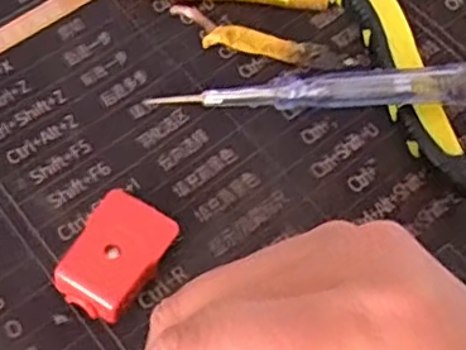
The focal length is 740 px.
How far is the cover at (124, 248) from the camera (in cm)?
25.4
